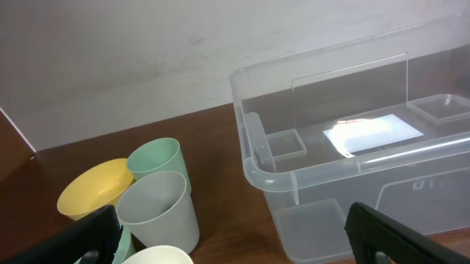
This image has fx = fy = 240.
Along the gripper's pointing direction, the green cup at (157,157) lies ahead of the fingertips by 0.237 m.
For alignment with the container at (353,107), the direction of travel is right.
The range from the camera to the container at (353,107) is 0.421 m.
The side offset from the fingertips to the green cup at (157,157) works out to 0.119 m to the left.
